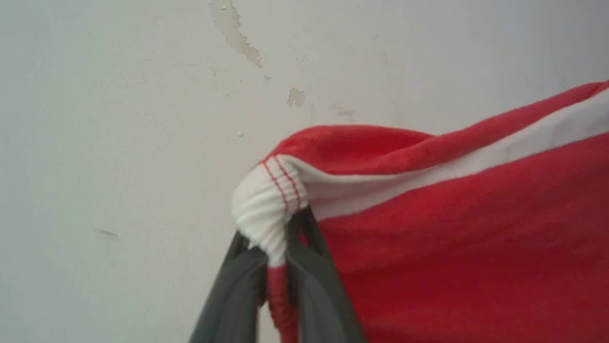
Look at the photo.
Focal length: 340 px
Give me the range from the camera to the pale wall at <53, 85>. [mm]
247 millimeters.
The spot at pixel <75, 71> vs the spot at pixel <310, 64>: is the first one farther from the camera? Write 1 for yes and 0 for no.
0
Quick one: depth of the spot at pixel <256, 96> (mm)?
301 millimeters.
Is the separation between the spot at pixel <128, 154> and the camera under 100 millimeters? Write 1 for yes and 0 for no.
0
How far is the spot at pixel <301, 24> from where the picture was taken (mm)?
319 millimeters.
